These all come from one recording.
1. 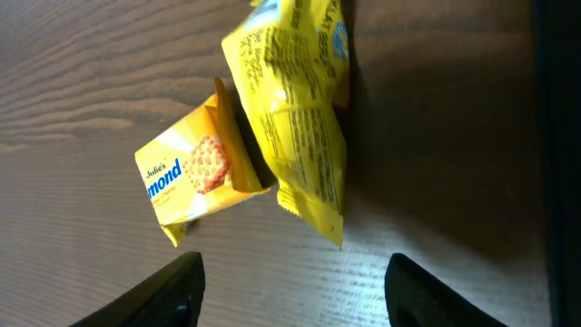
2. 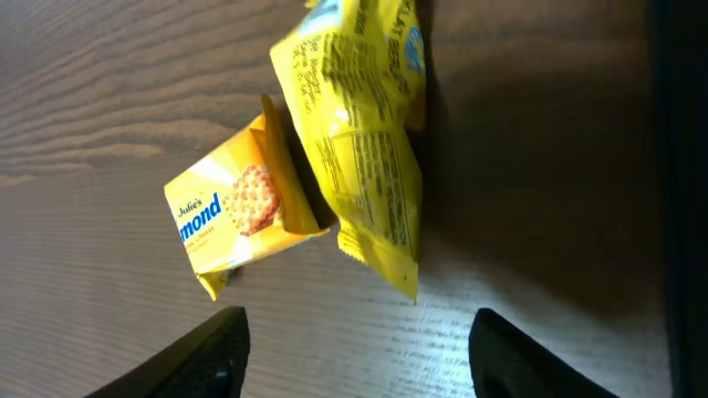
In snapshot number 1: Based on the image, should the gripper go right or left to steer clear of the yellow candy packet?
Right.
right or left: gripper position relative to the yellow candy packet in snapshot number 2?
Right.
